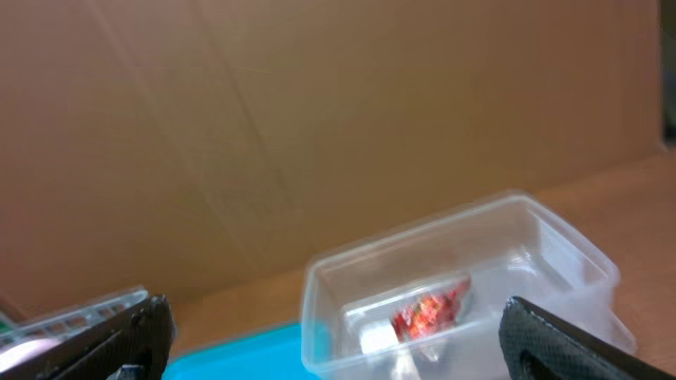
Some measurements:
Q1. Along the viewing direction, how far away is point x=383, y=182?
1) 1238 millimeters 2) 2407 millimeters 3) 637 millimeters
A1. 3) 637 millimeters

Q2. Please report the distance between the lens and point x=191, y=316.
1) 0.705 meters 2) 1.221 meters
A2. 1) 0.705 meters

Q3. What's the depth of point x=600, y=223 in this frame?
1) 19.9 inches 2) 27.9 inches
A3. 1) 19.9 inches

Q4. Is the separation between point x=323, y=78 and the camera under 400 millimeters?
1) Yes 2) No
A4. 2) No

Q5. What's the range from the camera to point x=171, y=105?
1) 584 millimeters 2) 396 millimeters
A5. 1) 584 millimeters

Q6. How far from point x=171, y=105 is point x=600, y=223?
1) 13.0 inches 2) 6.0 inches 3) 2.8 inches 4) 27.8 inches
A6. 4) 27.8 inches

